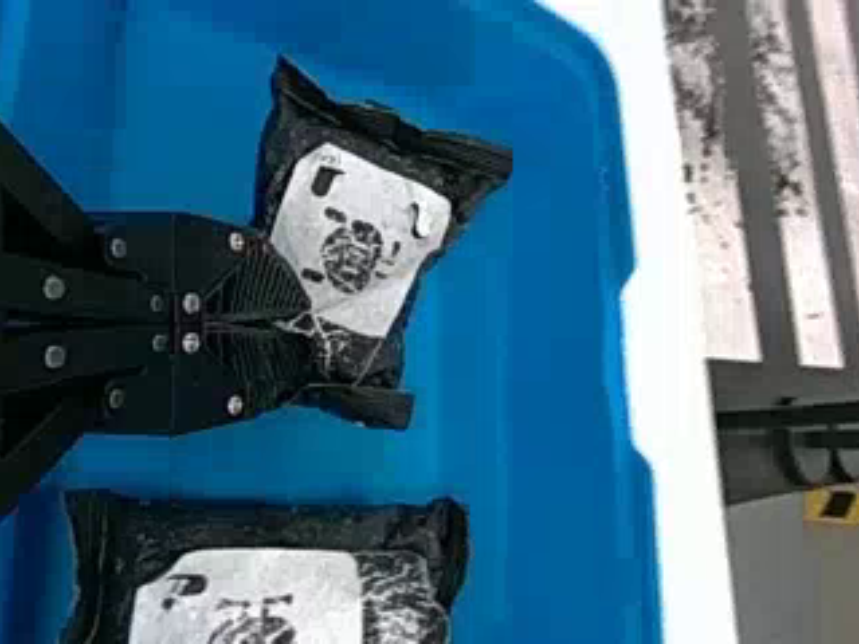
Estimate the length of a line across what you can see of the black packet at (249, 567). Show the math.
Real span ≈ 12.4 cm
Edge pixels: (79, 567), (465, 567)
Span in pixels = 465 − 79 = 386 px
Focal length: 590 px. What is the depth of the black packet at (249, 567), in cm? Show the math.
Depth = focal length × real span ÷ span in pixels = 590 × 12.4 ÷ 386 = 19.0 cm
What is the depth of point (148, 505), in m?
0.183
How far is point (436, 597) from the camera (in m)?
0.207
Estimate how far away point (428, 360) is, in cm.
27.8
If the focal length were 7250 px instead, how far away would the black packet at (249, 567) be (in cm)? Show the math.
Depth = focal length × real span ÷ span in pixels = 7250 × 12.4 ÷ 386 = 232.9 cm
